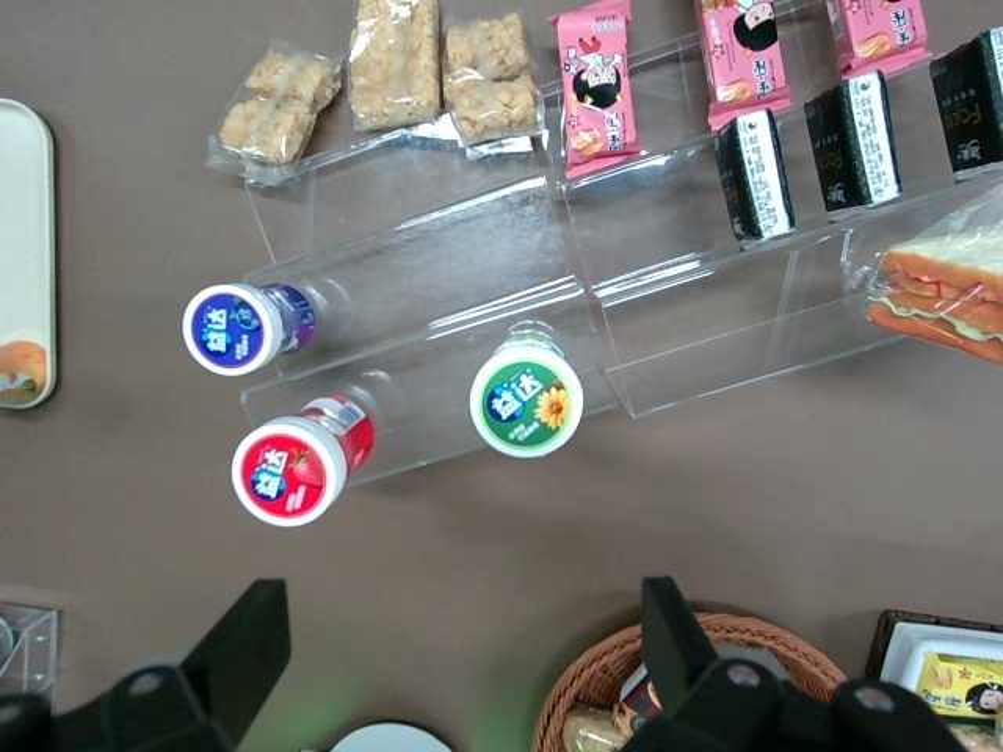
Is the blue-lidded canister seen at <235, 328> over 2.2 cm across?
=> Yes.
As the image shows it, is the wrapped sandwich left or right of the blue-lidded canister seen at <235, 328>?
=> right
Is it left or right that the red-lidded canister seen at <289, 469> needs to move in order to be horizontally centred in the image?
=> right
Left or right: which way does the red-lidded canister seen at <289, 469> travel to reach the tray seen at <22, 235> in this shot?
=> left
To place the wrapped sandwich at the wicker basket seen at <604, 691>, which direction across the image would it travel, left or right?
=> left
With the blue-lidded canister seen at <235, 328> as the destination, does the tray seen at <22, 235> travel closer to the camera or farther from the camera?
=> closer
Relative to the green gum, which way is the red-lidded canister seen at <289, 469> in the photo: right or left?
=> left
